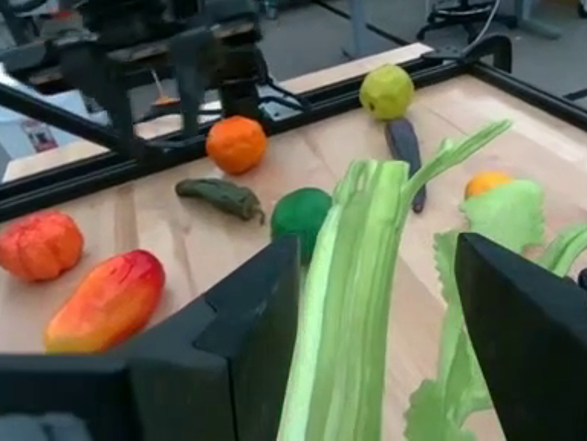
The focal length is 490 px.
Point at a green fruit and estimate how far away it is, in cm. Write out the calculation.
Pixel: (385, 86)
Edges: (375, 115), (398, 67)
Size in pixels = √((398 - 375)² + (115 - 67)²) = 53 px
Physical size ≈ 7.1 cm
Depth = focal length × physical size / size in pixels = 490 × 7.1 / 53 = 65.6 cm
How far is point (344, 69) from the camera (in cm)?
85.9
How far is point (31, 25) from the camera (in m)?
2.237
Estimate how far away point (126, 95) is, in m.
0.361
